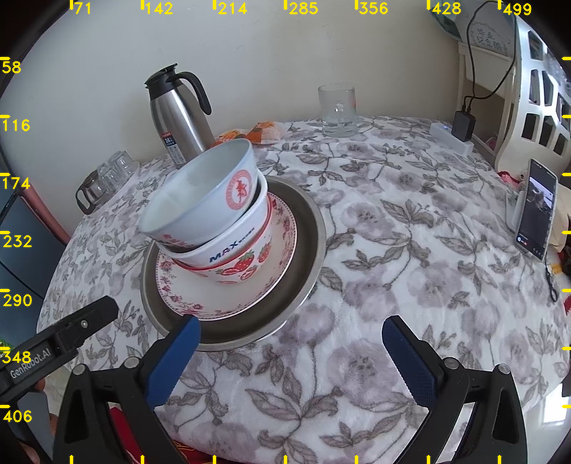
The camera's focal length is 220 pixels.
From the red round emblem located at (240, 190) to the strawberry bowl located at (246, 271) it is 88 millimetres.
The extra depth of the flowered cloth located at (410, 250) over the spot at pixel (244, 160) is 113 millimetres.
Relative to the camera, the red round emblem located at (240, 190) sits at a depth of 138 millimetres.
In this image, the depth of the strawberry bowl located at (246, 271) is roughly 202 millimetres.
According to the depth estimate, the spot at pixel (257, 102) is 513 millimetres from the camera.
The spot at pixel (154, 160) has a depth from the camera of 614 millimetres.
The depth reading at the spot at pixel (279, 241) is 250 millimetres.
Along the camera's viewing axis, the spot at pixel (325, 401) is 172 millimetres out.
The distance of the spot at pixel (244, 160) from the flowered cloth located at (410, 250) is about 222 millimetres.
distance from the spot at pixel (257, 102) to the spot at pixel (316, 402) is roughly 668 millimetres
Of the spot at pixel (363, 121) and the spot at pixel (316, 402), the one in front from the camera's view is the spot at pixel (316, 402).
